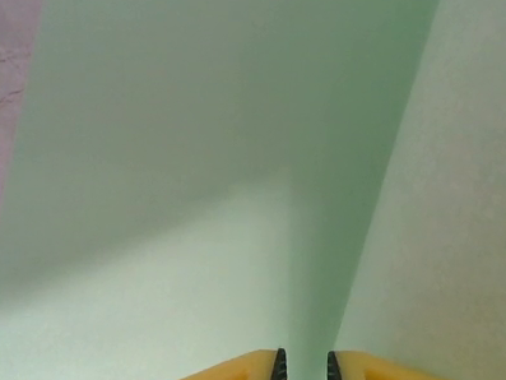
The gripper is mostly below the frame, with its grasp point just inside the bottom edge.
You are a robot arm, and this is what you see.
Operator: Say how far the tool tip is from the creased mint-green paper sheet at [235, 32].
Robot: 75 millimeters
